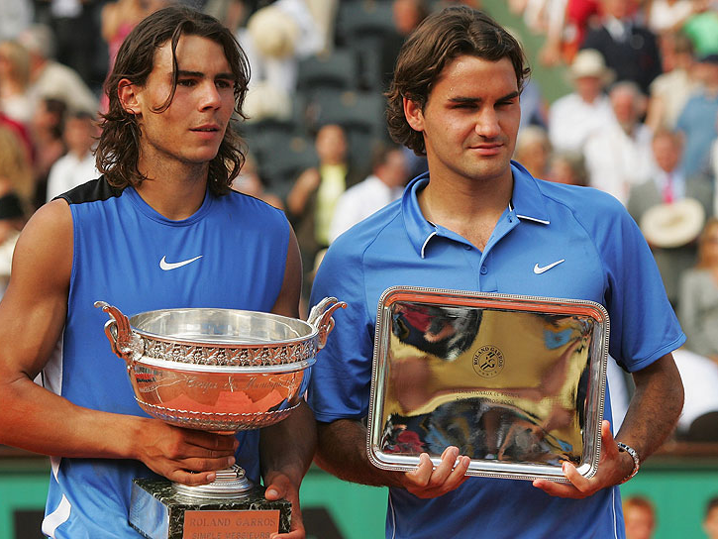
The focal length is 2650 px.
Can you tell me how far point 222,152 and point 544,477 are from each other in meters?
1.17

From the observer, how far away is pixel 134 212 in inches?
237

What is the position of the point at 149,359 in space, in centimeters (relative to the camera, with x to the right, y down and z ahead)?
(-42, 18, 532)

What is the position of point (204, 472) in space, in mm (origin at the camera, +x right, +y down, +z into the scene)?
(-324, 424, 5566)

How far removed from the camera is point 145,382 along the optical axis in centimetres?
539

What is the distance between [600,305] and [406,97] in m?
0.90

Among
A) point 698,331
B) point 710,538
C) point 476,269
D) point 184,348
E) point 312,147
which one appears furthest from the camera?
point 312,147

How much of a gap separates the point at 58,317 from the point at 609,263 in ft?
4.41

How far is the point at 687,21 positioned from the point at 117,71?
1954 centimetres

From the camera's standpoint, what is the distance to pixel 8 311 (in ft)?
18.8

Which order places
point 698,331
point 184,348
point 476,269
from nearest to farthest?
1. point 184,348
2. point 476,269
3. point 698,331

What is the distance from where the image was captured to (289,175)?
20.0 meters

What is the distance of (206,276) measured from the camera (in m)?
6.03

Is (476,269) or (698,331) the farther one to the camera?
(698,331)

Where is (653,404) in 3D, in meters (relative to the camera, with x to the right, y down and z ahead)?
(0.71, 0.33, 6.40)

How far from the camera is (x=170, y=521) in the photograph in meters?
5.41

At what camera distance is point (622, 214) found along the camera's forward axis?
6.43 m

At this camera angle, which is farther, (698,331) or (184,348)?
(698,331)

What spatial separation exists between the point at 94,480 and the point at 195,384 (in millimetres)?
746

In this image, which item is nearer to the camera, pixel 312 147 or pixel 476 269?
pixel 476 269

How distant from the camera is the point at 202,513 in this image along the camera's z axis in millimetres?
5487

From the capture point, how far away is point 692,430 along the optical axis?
46.7 ft

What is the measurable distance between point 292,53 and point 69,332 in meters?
16.4
